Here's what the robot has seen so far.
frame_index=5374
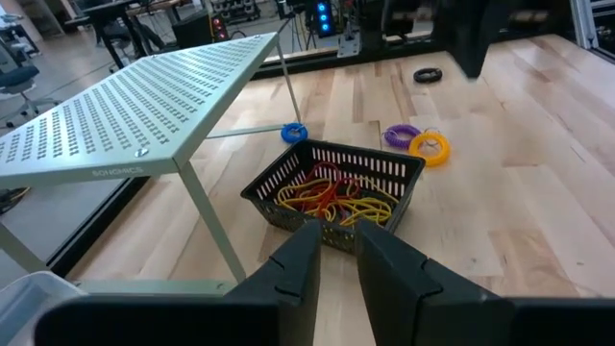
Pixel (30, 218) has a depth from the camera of 214.7 cm.
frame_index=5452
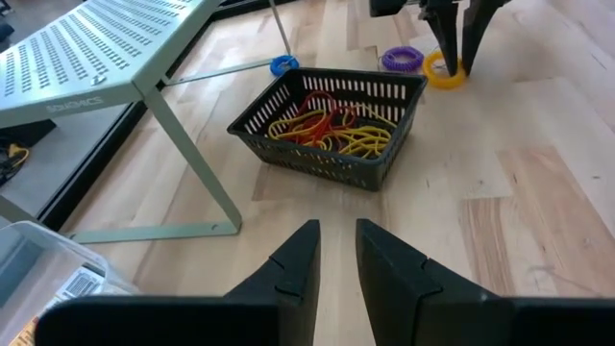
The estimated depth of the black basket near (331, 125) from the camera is 32.6 cm.
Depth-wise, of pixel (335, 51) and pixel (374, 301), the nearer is pixel (374, 301).
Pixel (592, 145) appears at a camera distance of 24.2 cm.
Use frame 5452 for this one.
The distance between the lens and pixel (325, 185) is 28.5 cm.
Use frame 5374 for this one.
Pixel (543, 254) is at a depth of 25.5 cm.
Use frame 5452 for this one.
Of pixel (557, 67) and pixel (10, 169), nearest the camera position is pixel (557, 67).
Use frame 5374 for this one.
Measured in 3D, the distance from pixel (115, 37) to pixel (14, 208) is 258.3 cm.
